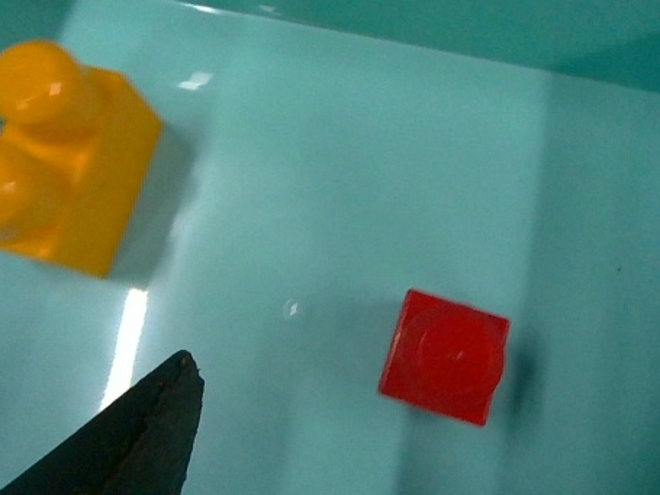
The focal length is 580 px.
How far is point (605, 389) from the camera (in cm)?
19.2
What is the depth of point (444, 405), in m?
0.15
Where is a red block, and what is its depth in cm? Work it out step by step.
Location: (446, 359)
Opposite edges: (392, 341), (502, 375)
Apparent size = sqrt((502 - 392)**2 + (375 - 341)**2) = 115 px
Physical size ~ 2.9 cm
Distance from the camera = focal length * physical size / apparent size = 580 * 2.9 / 115 = 14.6 cm
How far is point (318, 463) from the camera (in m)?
0.18
